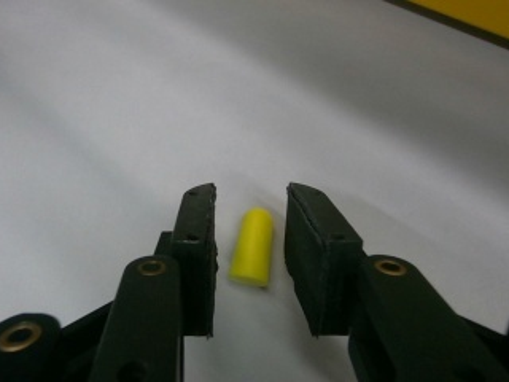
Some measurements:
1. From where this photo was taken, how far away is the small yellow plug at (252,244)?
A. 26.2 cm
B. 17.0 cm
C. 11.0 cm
C
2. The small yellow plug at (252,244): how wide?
1.2 cm
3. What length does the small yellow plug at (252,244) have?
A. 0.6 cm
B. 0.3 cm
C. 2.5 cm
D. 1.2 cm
C
